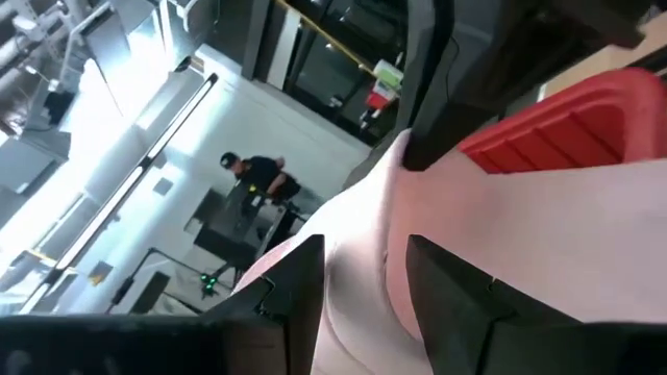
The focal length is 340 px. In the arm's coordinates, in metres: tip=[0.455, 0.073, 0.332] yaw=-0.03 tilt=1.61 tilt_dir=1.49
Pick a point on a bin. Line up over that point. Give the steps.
Bin: pixel (568, 131)
Where the gripper would land: (367, 250)
Offset right in the picture ≈ 0.124 m
Offset up in the picture ≈ 0.197 m
Picture right, in the arm's axes = (cos(yaw), sin(yaw)) = (cos(-0.03), sin(-0.03)) = (1.000, -0.030)
Picture up, in the arm's axes = (-sin(yaw), cos(yaw)) = (0.030, 1.000)
Move = offset right * picture right + offset up * picture up = 0.124 * (1.000, -0.030) + 0.197 * (0.030, 1.000) = (0.130, 0.193) m
Goal = tip + move = (0.455, 0.073) + (0.130, 0.193) = (0.585, 0.266) m
Length of the move = sqrt(0.130^2 + 0.193^2) = 0.233 m
Lined up before the move (within 0.02 m)? 0.233 >= 0.02, so no
